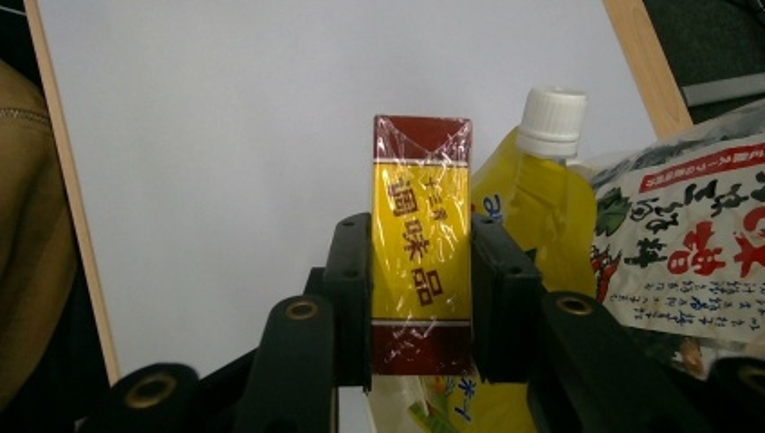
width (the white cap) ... 1.9 cm
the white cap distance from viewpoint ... 12.9 cm
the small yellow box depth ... 9.3 cm
